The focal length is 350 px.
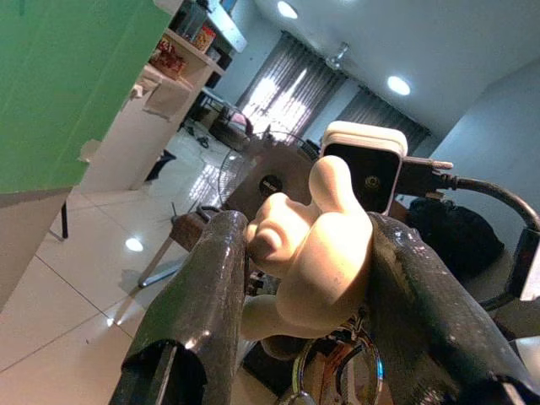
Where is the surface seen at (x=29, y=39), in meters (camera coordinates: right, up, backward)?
(-0.252, 0.173, -0.358)

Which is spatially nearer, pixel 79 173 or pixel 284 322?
pixel 284 322

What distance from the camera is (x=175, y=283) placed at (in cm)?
6.6

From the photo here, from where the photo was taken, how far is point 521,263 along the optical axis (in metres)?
0.14

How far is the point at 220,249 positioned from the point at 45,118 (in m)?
0.48

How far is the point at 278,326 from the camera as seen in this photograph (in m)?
0.10

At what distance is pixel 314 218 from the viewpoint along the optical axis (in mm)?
99

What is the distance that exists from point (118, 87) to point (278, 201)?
520 millimetres

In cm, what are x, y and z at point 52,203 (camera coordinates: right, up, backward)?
(-37.7, 0.2, -59.4)

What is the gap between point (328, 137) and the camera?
0.18 metres

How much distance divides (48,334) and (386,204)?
113.9cm

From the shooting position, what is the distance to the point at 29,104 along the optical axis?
1.339 feet

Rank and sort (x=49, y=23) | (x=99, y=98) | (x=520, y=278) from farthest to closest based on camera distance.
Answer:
(x=99, y=98) > (x=49, y=23) > (x=520, y=278)

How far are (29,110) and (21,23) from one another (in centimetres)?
10.8

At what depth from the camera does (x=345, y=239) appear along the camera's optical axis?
3.31 inches

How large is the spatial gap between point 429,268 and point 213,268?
0.04 meters

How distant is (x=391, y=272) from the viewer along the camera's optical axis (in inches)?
2.84

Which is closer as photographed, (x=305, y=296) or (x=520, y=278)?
(x=305, y=296)

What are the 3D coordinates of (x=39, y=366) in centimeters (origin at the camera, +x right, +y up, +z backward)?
(-61.5, -42.7, -91.6)

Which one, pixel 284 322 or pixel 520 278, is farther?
pixel 520 278

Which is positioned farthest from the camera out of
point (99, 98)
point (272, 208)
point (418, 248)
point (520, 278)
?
point (99, 98)

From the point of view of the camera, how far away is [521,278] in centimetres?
13.9

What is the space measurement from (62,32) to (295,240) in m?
0.43
